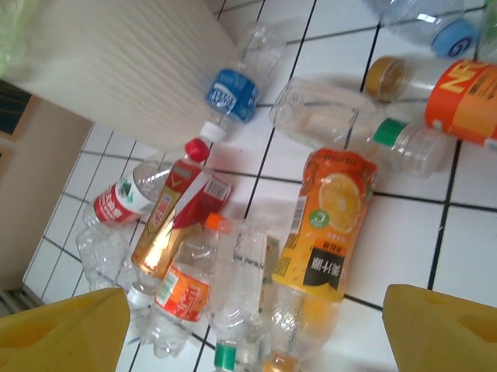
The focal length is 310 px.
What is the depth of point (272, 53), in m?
0.422
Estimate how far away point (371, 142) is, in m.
0.264
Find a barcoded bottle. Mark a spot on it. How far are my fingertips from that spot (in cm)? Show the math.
Where the fingertips would meet: at (255, 302), depth ~ 9.3 cm
Barcoded bottle: at (182, 296), depth ~ 31.2 cm
Forward = object depth - fingertip depth = 31.2 - 9.3 = 21.9 cm
Right of the fingertips ~ -7.0 cm
Down from the fingertips ~ 7.5 cm
Distance = sqrt(forward**2 + right**2 + down**2) = sqrt(21.9**2 + (-7.0)**2 + 7.5**2) = 24.2 cm
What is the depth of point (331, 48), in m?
0.381
